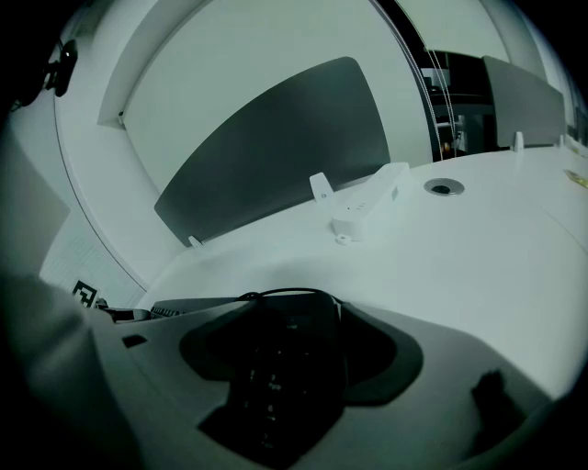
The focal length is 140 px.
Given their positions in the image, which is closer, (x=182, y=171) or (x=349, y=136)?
(x=349, y=136)

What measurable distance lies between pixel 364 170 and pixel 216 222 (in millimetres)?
447

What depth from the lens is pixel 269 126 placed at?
25.7 centimetres

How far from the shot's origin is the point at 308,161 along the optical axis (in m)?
0.276

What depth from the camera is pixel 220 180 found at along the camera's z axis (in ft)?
1.127

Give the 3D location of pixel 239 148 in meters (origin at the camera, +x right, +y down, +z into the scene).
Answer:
(-0.134, -0.206, 0.292)

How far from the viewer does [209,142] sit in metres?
0.292

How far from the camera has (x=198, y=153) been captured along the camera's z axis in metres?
0.311

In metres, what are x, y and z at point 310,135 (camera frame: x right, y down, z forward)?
(0.033, -0.200, 0.249)

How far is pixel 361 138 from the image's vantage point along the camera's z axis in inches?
8.91

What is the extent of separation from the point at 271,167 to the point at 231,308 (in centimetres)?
30.4

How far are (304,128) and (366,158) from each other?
5.54 inches

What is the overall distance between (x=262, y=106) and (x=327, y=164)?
19.8 cm

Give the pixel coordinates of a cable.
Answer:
[295,290]

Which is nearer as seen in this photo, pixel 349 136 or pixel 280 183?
pixel 349 136

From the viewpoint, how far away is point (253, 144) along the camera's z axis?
28.3 centimetres

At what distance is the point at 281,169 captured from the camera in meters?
0.299

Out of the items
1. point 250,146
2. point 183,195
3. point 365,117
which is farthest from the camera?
point 183,195
